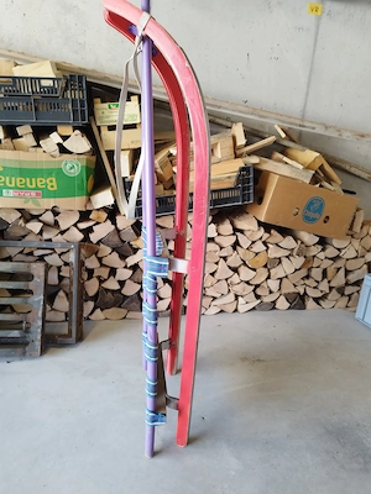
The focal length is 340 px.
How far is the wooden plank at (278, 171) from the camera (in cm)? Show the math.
Edge pixels: (252, 157), (313, 174)
Real size ≈ 35.5 cm
Size in the image = √((313 − 252)² + (174 − 157)²) = 63 px
Distance from the camera = focal length × real size / size in the image = 340 × 35.5 / 63 = 191.6 cm
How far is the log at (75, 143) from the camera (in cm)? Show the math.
Edge pixels: (71, 134), (89, 152)
Real size ≈ 12.4 cm
Size in the image = √((89 − 71)² + (152 − 134)²) = 25 px
Distance from the camera = focal length × real size / size in the image = 340 × 12.4 / 25 = 168.6 cm
